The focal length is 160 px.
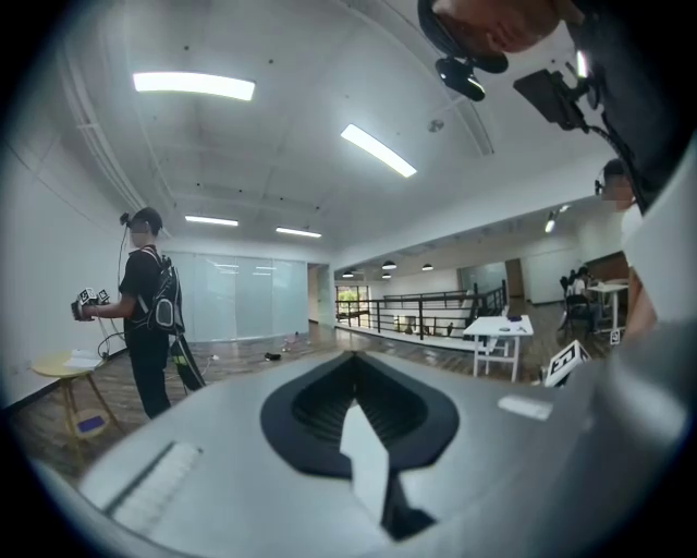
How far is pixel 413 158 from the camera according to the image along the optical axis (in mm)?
2538

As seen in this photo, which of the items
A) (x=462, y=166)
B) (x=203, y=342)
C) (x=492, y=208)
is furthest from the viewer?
(x=203, y=342)

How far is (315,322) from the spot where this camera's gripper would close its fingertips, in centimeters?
582.4

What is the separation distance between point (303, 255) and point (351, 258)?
1.436 metres

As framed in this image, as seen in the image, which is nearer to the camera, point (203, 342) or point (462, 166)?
point (462, 166)

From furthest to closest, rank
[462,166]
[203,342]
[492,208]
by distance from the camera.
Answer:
[203,342] → [462,166] → [492,208]

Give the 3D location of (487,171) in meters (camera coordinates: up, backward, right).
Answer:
(1.738, -2.006, 2.297)

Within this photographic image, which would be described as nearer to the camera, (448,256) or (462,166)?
(462,166)

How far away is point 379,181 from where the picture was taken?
326.9 cm

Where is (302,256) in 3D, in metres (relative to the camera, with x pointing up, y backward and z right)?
(0.573, -4.786, -1.395)

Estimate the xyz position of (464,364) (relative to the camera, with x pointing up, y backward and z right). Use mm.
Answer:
(-1238, -1875, 1605)

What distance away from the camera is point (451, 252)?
4.421 metres

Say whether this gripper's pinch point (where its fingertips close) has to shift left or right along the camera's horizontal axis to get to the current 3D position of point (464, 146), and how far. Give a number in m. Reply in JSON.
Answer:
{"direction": "right", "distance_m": 1.975}

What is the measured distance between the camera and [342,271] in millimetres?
5241

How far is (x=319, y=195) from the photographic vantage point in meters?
3.628

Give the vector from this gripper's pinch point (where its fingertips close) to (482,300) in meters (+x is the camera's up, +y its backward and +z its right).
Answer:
(-0.339, -2.122, 2.144)

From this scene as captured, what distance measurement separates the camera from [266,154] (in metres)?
2.242

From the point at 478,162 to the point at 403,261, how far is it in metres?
3.218

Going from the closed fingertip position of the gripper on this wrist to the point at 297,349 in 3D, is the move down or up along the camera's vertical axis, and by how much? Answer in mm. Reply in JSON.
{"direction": "down", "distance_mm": 1415}

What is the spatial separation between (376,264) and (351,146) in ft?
10.482

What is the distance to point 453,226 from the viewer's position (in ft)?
8.316

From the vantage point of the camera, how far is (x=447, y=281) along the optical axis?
422.1cm

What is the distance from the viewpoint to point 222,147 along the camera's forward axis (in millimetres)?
1860

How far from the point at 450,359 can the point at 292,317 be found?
3.807m

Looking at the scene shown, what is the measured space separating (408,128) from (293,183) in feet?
7.860

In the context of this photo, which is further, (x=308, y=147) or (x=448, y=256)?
(x=448, y=256)

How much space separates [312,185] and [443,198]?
2.668m
